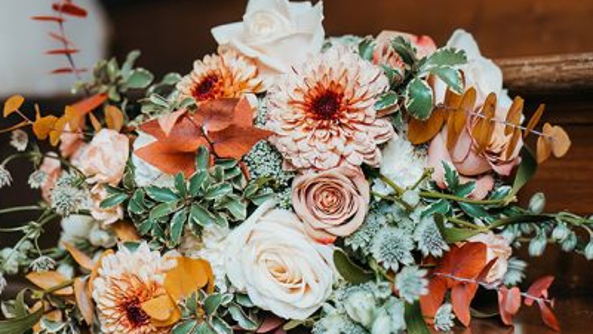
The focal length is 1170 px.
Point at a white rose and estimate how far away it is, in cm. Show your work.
Pixel: (279, 263)
Edges: (239, 224), (322, 303)
Size in the image = sqrt((322 - 239)^2 + (303 - 224)^2) = 115 px
Real size: about 6.9 cm
Depth = focal length * real size / size in the image = 1170 * 6.9 / 115 = 70.2 cm
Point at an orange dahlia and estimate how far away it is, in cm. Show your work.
Pixel: (329, 112)
Edges: (292, 165), (365, 60)
Size in the image = sqrt((365 - 292)^2 + (165 - 60)^2) = 128 px
Real size: about 7.9 cm
Depth = focal length * real size / size in the image = 1170 * 7.9 / 128 = 72.2 cm
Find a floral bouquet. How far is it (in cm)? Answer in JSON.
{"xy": [254, 229], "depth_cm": 72.4}
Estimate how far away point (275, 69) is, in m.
0.771
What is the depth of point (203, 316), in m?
0.722
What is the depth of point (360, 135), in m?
0.721
